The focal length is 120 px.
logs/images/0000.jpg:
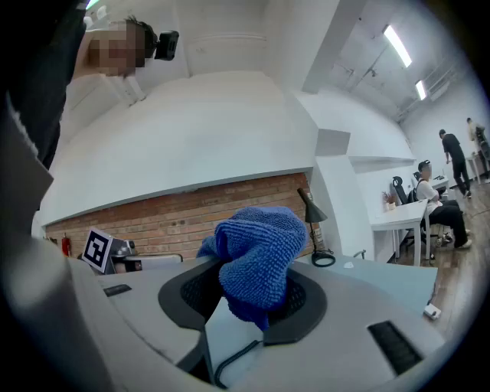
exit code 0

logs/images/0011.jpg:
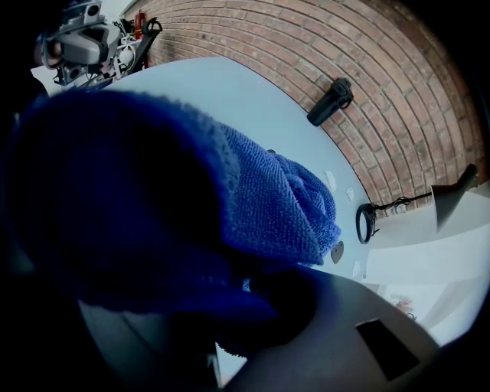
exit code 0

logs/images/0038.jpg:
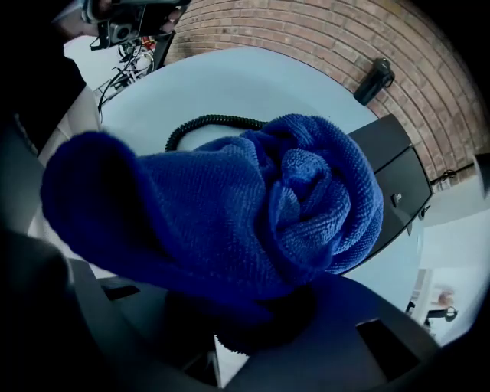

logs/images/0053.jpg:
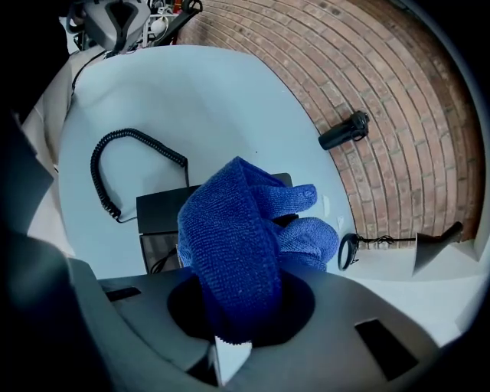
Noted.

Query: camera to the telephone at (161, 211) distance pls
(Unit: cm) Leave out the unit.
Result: 11.4
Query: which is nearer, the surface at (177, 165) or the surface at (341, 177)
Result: surface at (177, 165)
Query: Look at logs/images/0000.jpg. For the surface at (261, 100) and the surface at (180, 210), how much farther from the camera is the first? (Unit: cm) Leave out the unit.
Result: 19.9
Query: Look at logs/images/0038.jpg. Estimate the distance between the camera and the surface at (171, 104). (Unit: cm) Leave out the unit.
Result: 16.0
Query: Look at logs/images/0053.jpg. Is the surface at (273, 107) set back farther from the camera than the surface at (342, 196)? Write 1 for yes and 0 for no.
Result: 0
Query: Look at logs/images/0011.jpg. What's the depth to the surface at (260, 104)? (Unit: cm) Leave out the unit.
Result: 31.5
